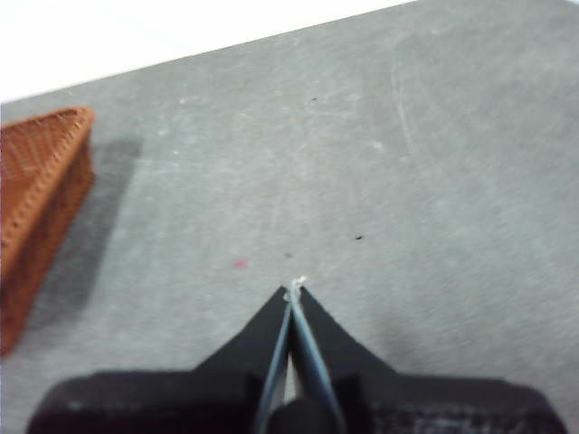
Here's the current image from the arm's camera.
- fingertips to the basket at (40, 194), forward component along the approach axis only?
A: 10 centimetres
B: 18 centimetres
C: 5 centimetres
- B
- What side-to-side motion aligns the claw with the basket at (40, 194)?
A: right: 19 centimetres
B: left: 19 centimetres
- B
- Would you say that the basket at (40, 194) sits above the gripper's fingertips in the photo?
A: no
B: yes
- B
